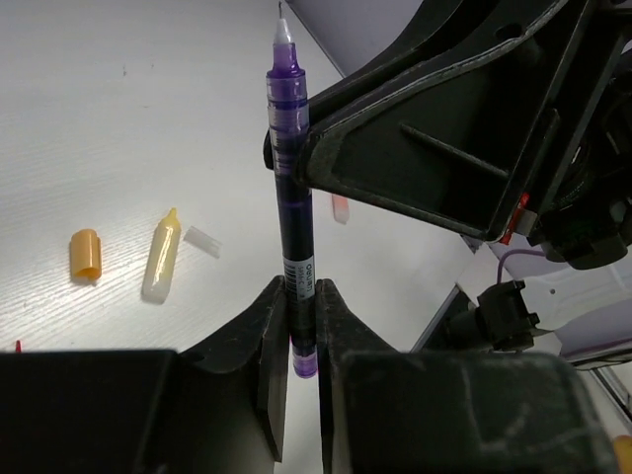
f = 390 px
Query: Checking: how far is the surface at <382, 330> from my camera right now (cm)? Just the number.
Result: 52.8
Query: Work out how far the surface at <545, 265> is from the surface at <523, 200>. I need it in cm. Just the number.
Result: 73.1
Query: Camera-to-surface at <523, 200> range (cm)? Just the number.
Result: 14.3
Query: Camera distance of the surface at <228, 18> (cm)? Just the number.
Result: 64.7
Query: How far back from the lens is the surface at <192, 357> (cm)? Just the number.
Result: 7.3
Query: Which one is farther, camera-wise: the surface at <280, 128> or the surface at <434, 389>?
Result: surface at <280, 128>
